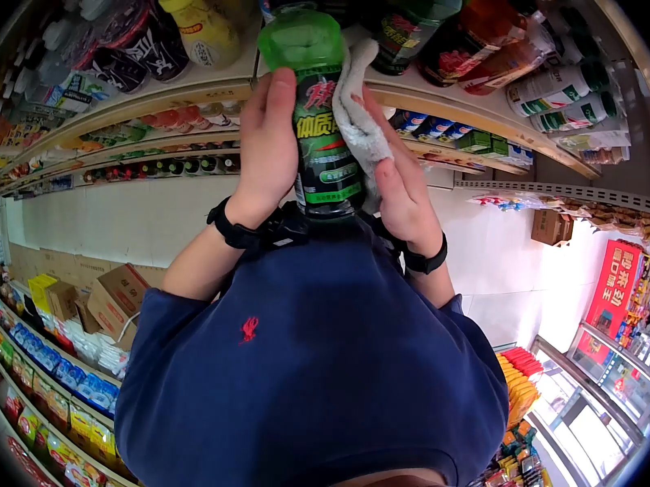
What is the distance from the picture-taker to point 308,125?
18.6cm

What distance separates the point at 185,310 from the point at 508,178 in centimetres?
123.9

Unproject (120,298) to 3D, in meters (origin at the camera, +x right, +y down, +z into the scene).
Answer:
(-1.211, 0.333, 1.090)

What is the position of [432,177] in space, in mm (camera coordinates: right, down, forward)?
(554, -340, 1173)

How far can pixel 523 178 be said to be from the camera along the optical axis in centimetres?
78.4

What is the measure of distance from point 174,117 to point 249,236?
19.23 inches

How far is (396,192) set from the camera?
0.669ft

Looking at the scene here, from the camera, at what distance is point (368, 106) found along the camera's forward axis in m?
0.200

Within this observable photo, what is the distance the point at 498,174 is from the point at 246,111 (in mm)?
1210

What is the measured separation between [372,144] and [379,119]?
0.219 feet

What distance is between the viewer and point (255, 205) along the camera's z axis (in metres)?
0.223

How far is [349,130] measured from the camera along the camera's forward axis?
0.160m

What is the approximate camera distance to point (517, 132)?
515 mm

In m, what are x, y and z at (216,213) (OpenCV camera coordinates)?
(-0.111, -0.031, 0.237)

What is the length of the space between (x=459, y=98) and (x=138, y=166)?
131.0 centimetres

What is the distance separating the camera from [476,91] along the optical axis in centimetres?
28.0

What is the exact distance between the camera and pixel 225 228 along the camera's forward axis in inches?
9.67
